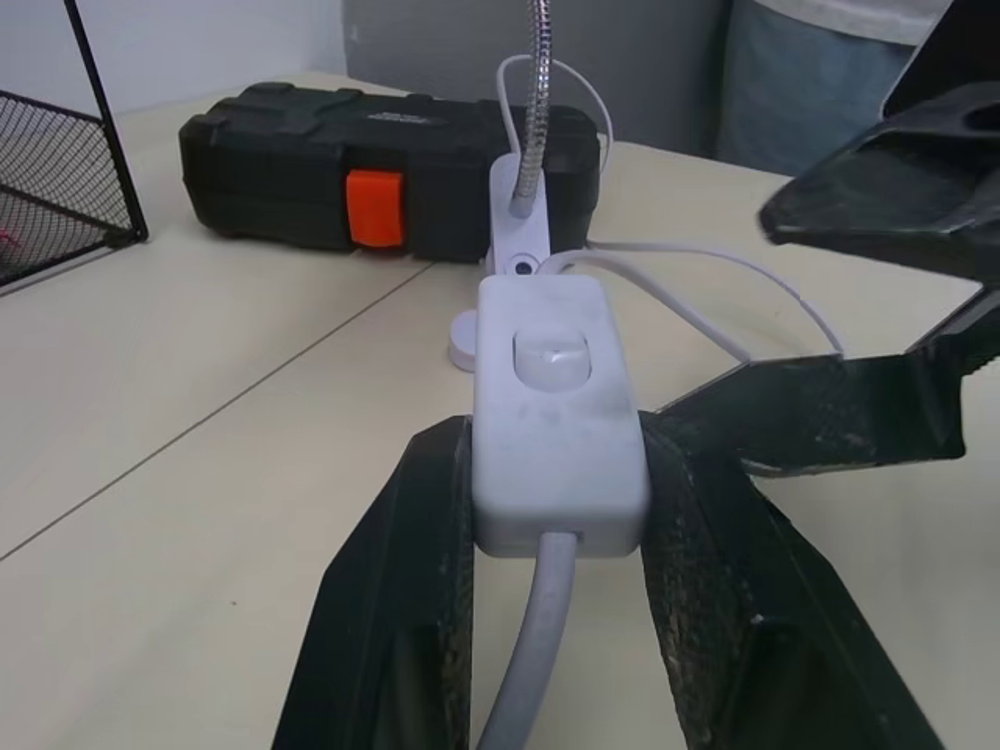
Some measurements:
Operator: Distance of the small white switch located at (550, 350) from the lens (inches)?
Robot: about 3.6 inches
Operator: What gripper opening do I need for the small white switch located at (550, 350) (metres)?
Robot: about 0.011 metres
